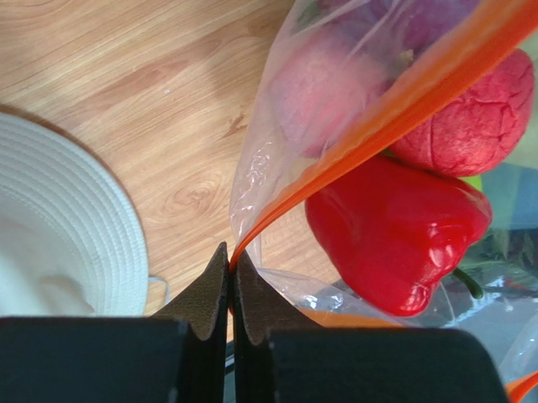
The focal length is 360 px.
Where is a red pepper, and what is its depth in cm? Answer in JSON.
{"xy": [398, 218], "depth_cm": 16.9}
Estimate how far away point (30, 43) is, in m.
0.230
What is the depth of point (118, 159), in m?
0.274
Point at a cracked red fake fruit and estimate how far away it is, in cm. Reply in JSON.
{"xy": [461, 143], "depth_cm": 16.4}
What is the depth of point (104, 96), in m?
0.254
